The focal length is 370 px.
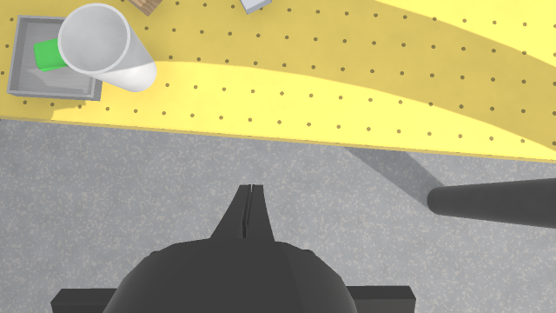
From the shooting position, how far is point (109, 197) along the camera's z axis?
1239 mm

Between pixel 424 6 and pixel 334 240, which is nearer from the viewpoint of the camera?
pixel 424 6

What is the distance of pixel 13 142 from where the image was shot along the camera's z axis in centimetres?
127.5

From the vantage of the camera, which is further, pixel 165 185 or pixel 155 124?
pixel 165 185

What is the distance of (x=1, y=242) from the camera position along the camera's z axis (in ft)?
4.065

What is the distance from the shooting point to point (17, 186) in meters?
1.257

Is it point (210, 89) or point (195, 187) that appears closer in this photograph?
point (210, 89)

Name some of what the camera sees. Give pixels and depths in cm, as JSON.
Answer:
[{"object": "tray", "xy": [37, 79], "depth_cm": 45.2}, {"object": "cup", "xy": [103, 45], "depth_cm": 41.2}, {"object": "plug", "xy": [48, 56], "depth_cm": 43.5}]

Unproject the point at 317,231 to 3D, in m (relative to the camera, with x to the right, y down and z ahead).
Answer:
(0.126, 0.240, 1.196)

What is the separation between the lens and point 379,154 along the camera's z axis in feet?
3.982

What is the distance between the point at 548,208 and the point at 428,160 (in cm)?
59.1

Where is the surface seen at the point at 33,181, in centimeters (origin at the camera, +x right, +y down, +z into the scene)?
(-82.0, 8.3, 125.7)

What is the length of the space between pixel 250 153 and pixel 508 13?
0.887m

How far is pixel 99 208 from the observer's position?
4.056 ft

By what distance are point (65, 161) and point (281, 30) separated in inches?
43.18

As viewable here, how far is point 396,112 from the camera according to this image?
43.0 centimetres

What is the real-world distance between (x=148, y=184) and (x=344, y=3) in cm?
97.7

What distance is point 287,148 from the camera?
48.41 inches
